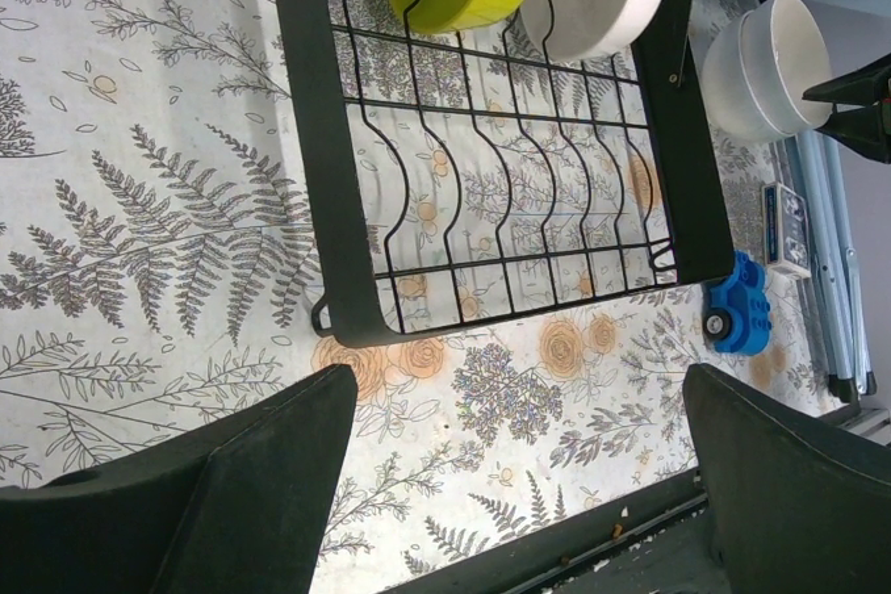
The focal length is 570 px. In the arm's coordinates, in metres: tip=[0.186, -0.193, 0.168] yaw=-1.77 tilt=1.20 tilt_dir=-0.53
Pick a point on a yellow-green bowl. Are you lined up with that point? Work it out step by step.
Yellow-green bowl: pixel (464, 8)
Where the gripper would land if lowered vertically: (307, 389)
Gap right in the image ≈ 0.033 m
Gap up in the image ≈ 0.180 m
Image right, in the arm's axes = (cos(yaw), sin(yaw)) = (cos(-1.77), sin(-1.77)) = (-0.198, -0.980)
Image up, in the arm's axes = (-sin(yaw), cos(yaw)) = (0.980, -0.198)
Move = gap right × image right + gap up × image up = 0.033 × (-0.198, -0.980) + 0.180 × (0.980, -0.198) = (0.170, -0.068) m
Target = tip + move = (0.186, -0.193) + (0.170, -0.068) = (0.356, -0.261) m
Distance to move = √(0.170² + (-0.068)²) = 0.183 m
Lined up (within 0.02 m)? 0.183 ≥ 0.02, so no
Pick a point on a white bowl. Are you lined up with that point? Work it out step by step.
White bowl: pixel (735, 113)
Where the gripper would land if lowered vertically: (307, 389)
Gap right in the image ≈ 0.339 m
Gap up in the image ≈ 0.253 m
Image right, in the arm's axes = (cos(yaw), sin(yaw)) = (cos(-1.77), sin(-1.77)) = (-0.198, -0.980)
Image up, in the arm's axes = (-sin(yaw), cos(yaw)) = (0.980, -0.198)
Move = gap right × image right + gap up × image up = 0.339 × (-0.198, -0.980) + 0.253 × (0.980, -0.198) = (0.181, -0.382) m
Target = tip + move = (0.186, -0.193) + (0.181, -0.382) = (0.367, -0.575) m
Distance to move = √(0.181² + (-0.382)²) = 0.423 m
Lined up (within 0.02 m)? 0.423 ≥ 0.02, so no
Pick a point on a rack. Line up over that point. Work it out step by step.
Rack: pixel (514, 187)
Where the gripper would land if lowered vertically: (307, 389)
Gap right in the image ≈ 0.123 m
Gap up in the image ≈ 0.136 m
Image right, in the arm's axes = (cos(yaw), sin(yaw)) = (cos(-1.77), sin(-1.77)) = (-0.198, -0.980)
Image up, in the arm's axes = (-sin(yaw), cos(yaw)) = (0.980, -0.198)
Move = gap right × image right + gap up × image up = 0.123 × (-0.198, -0.980) + 0.136 × (0.980, -0.198) = (0.109, -0.147) m
Target = tip + move = (0.186, -0.193) + (0.109, -0.147) = (0.295, -0.340) m
Distance to move = √(0.109² + (-0.147)²) = 0.183 m
Lined up before moving (within 0.02 m)? 0.183 ≥ 0.02, so no
